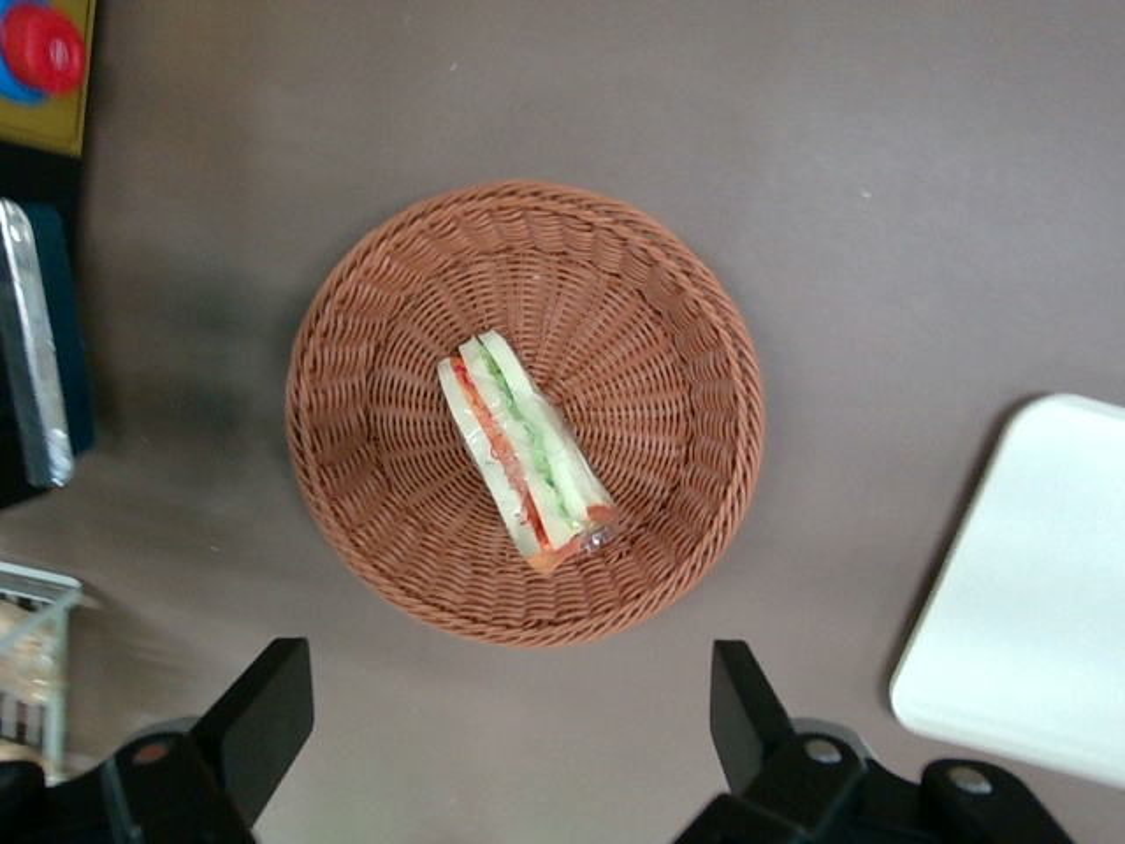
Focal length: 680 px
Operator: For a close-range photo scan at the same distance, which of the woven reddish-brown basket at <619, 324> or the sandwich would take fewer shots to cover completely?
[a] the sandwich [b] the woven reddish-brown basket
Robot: a
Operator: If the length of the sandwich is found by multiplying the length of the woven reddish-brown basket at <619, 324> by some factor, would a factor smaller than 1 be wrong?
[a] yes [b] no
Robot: b
